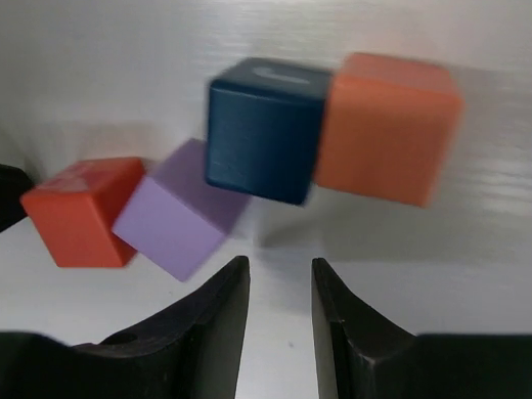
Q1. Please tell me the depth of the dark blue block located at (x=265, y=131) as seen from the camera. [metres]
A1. The dark blue block located at (x=265, y=131) sits about 0.100 m away.

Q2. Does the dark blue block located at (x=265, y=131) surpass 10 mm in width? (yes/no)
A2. yes

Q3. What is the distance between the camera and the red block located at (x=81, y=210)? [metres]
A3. It's about 0.127 m away.

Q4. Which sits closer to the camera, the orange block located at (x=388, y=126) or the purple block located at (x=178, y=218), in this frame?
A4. The orange block, it seems.

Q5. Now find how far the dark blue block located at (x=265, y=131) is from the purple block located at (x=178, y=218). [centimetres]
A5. Straight line: 3.9 cm.

